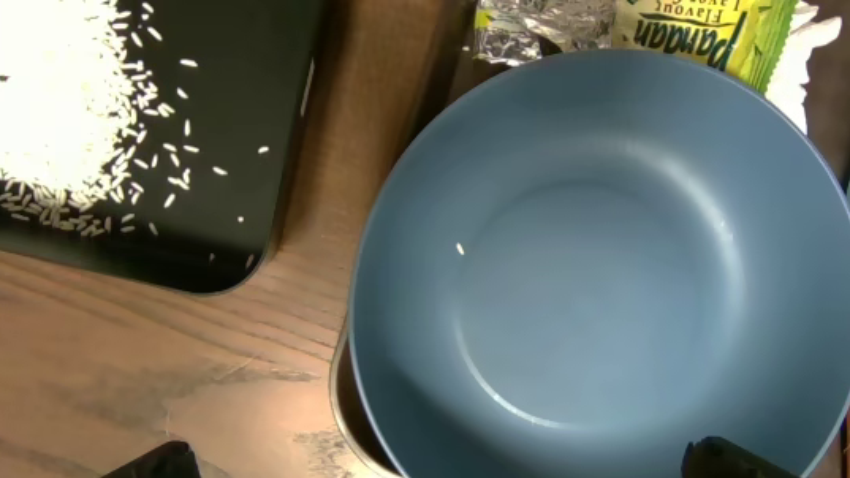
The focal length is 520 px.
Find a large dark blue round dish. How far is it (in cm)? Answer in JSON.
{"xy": [610, 298], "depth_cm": 24.3}
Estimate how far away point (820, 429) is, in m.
0.202
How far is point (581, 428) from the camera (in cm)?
24.5
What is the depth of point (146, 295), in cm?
23.9
